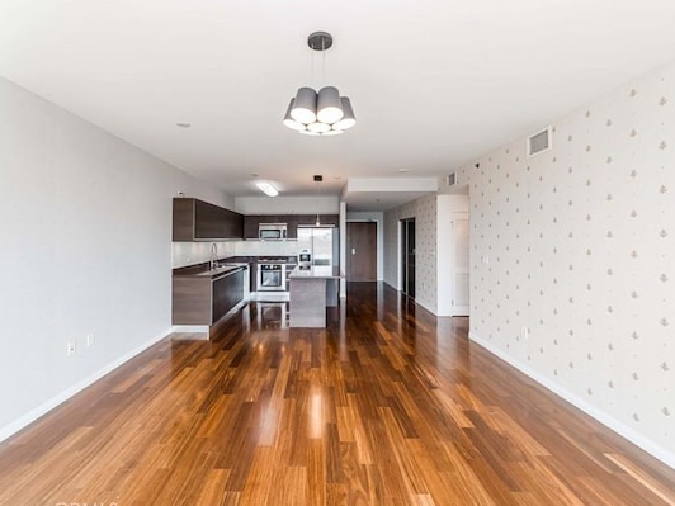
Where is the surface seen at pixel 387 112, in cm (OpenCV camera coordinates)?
(43, -125, 309)

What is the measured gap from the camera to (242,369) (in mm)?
3654

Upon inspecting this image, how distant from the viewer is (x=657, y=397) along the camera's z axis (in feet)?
7.85

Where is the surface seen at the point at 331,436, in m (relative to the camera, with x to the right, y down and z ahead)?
(-0.05, 1.29, 2.43)

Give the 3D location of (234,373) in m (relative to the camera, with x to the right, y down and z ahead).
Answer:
(-1.09, 1.26, 3.54)

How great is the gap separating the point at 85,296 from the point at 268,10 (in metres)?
2.95

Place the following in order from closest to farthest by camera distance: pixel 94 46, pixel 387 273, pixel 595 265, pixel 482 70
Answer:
1. pixel 94 46
2. pixel 482 70
3. pixel 595 265
4. pixel 387 273

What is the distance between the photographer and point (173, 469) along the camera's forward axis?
2.03 m

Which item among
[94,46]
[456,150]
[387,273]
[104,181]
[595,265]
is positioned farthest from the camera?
[387,273]

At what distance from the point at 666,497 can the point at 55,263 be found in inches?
172

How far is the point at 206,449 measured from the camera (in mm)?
2237

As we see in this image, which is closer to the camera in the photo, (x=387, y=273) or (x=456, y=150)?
(x=456, y=150)

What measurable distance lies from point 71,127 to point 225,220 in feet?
12.3

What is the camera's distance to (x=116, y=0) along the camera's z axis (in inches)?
62.2

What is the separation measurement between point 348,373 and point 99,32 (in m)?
3.37

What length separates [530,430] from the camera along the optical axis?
2.63m

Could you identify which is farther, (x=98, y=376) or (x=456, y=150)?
(x=456, y=150)

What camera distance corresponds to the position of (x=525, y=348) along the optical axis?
3.79m

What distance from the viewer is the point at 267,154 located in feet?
14.6

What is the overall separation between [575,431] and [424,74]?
279cm

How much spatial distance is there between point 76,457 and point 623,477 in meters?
3.36

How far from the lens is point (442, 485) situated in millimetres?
1997

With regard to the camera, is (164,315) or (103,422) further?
(164,315)
